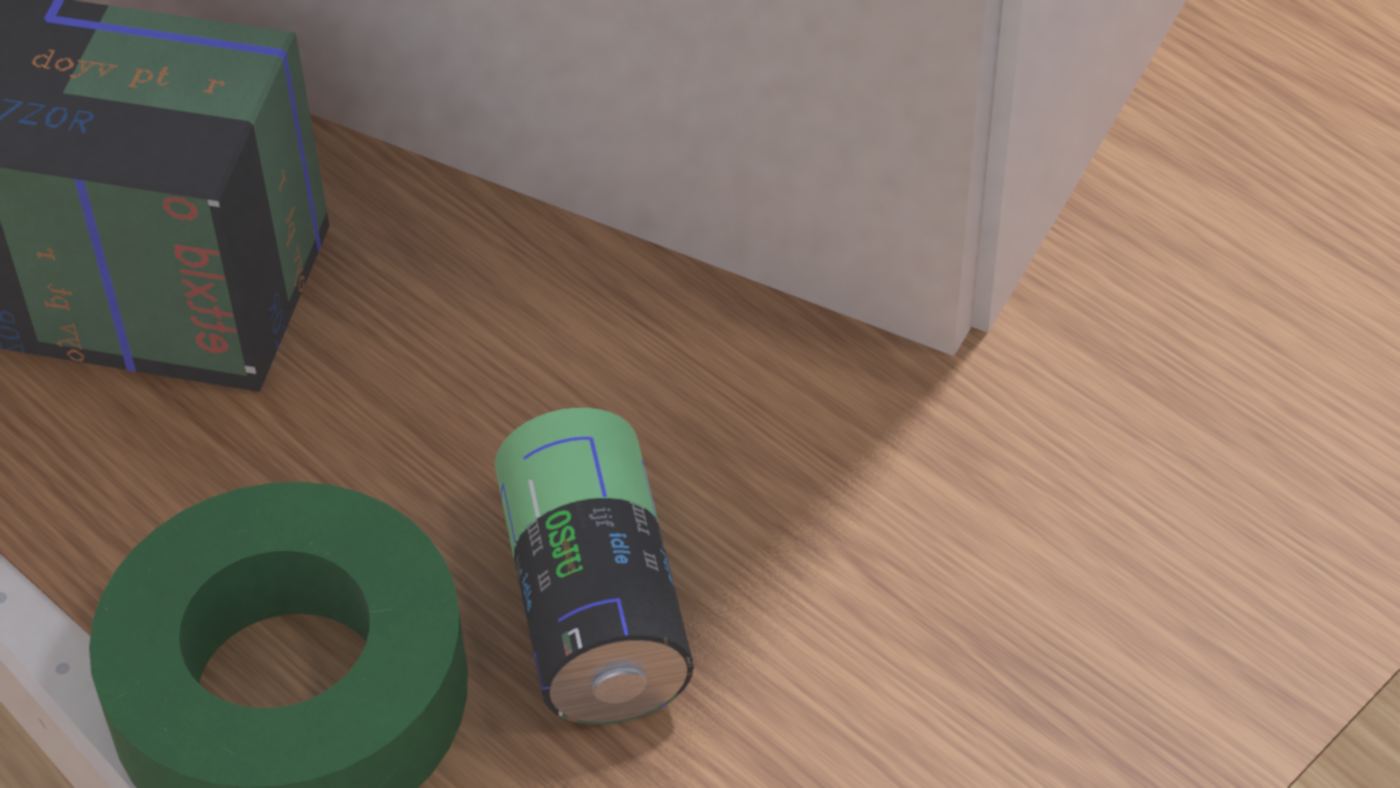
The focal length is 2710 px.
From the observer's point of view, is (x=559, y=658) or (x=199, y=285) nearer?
(x=559, y=658)

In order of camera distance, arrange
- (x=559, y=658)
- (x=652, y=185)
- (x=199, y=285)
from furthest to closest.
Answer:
(x=652, y=185)
(x=199, y=285)
(x=559, y=658)

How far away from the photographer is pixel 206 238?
48.0cm

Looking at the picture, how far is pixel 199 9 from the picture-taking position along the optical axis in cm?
55.3

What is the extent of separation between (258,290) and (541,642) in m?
0.095

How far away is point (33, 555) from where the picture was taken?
490 mm

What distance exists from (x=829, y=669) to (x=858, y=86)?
0.335 ft

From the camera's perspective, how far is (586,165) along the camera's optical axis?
52.9 cm

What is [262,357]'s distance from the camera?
510mm

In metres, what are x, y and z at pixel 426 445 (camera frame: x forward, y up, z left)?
(0.504, -0.010, 0.051)

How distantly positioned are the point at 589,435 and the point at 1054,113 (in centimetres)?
10.9

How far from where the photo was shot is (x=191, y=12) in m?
0.555

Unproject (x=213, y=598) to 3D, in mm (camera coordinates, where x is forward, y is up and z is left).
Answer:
(467, -35, 84)

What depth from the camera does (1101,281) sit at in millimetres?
528

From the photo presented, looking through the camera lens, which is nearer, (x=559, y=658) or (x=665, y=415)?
(x=559, y=658)

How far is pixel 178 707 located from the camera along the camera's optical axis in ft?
1.463

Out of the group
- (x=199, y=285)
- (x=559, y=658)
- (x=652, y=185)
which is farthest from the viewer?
(x=652, y=185)

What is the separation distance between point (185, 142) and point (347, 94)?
0.074 meters

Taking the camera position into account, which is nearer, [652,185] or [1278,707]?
[1278,707]

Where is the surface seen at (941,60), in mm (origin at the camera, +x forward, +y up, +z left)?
(461, 57, -41)

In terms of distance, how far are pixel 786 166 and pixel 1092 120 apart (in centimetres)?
7.3

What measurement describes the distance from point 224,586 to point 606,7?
0.125 meters

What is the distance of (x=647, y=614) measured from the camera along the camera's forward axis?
45.0cm
